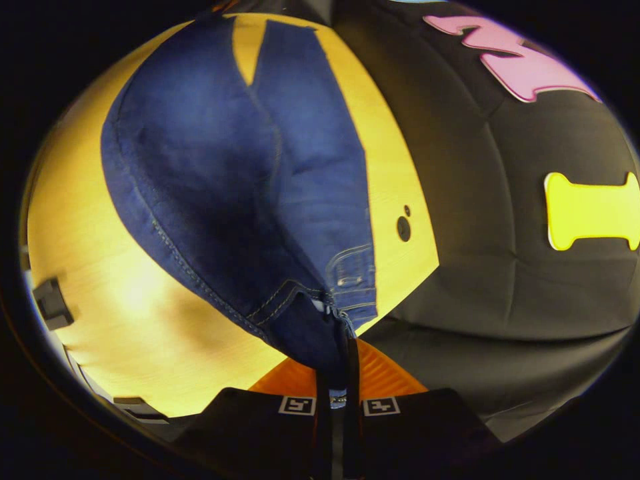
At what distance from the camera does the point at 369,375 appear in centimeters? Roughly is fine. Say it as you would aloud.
eight centimetres
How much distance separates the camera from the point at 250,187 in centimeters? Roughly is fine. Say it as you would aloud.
twenty centimetres
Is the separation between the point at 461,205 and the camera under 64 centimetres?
yes
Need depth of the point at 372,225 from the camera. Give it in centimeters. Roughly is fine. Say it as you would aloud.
thirty-three centimetres
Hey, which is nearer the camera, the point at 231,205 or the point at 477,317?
the point at 231,205
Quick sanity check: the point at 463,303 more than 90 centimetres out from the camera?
no
